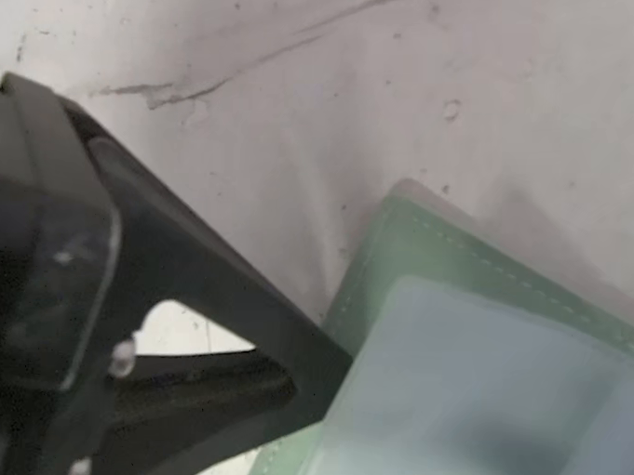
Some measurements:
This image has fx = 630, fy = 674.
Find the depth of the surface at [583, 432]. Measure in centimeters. 12.2
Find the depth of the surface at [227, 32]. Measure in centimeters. 17.1
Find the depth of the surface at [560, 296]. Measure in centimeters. 12.4
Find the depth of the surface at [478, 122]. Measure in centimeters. 13.4
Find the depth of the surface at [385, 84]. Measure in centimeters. 14.5
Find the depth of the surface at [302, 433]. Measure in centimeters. 15.5
